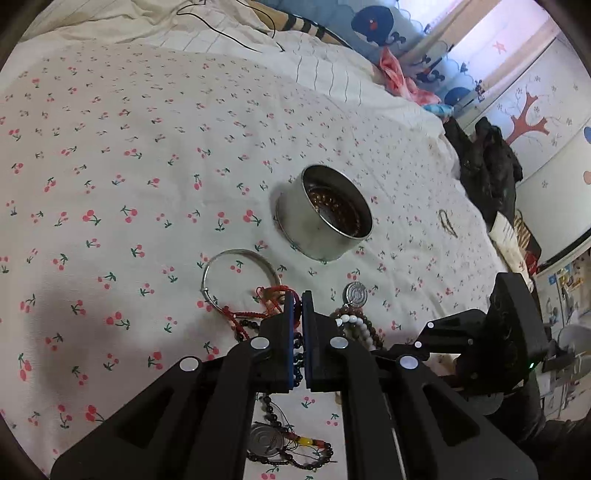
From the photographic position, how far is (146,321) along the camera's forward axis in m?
0.133

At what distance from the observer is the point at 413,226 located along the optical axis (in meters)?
0.349

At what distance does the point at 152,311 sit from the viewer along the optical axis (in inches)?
5.46

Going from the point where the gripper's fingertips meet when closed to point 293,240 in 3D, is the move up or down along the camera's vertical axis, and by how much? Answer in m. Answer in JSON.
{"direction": "up", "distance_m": 0.035}

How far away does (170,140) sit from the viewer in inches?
7.53

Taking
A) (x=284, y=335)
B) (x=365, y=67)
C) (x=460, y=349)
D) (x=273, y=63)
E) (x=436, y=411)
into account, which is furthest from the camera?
(x=365, y=67)

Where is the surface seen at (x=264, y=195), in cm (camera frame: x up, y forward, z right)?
(4.6, 22.8, -2.9)

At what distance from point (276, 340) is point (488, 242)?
0.912 meters

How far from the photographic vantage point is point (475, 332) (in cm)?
15.6

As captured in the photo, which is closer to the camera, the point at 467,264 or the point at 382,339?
the point at 382,339

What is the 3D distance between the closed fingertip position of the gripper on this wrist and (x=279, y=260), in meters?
0.083

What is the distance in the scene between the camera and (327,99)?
469 millimetres

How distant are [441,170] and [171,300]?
2.822ft

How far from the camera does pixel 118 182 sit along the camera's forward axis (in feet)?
0.490

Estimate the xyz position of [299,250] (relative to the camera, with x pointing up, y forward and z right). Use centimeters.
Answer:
(-1.0, 22.7, 0.6)

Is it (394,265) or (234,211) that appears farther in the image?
(394,265)

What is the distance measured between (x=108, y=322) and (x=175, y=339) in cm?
5.3

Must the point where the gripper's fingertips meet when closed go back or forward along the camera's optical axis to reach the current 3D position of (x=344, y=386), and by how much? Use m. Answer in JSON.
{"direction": "back", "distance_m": 0.069}

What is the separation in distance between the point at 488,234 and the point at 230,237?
0.949 m

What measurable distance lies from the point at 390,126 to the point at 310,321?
2.126ft

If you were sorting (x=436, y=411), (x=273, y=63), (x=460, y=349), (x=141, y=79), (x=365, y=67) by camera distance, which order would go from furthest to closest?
(x=365, y=67) > (x=273, y=63) > (x=141, y=79) > (x=460, y=349) > (x=436, y=411)

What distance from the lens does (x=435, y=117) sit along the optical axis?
2.729 feet

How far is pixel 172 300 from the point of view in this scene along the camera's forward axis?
151mm

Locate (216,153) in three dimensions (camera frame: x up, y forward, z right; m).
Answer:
(0.093, 0.219, -0.082)

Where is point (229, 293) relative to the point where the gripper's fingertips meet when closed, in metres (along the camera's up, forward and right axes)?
(-0.008, 0.050, -0.052)

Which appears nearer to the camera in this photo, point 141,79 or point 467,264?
point 141,79

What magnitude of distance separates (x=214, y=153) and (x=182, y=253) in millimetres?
114
